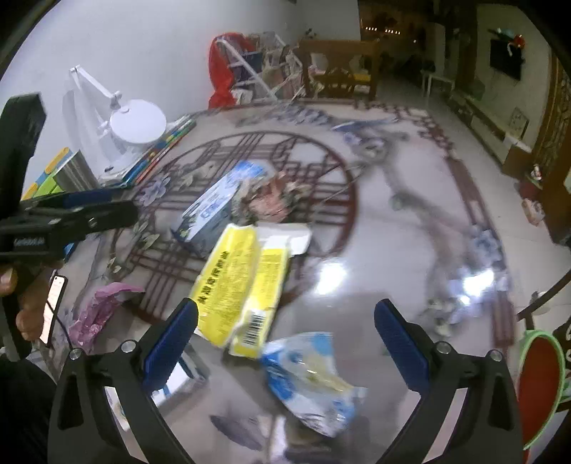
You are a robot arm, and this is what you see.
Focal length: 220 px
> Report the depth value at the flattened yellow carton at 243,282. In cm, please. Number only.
18.7
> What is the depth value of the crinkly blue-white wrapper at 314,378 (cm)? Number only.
13.3
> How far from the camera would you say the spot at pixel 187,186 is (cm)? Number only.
35.9
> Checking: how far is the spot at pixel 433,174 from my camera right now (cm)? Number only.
29.4
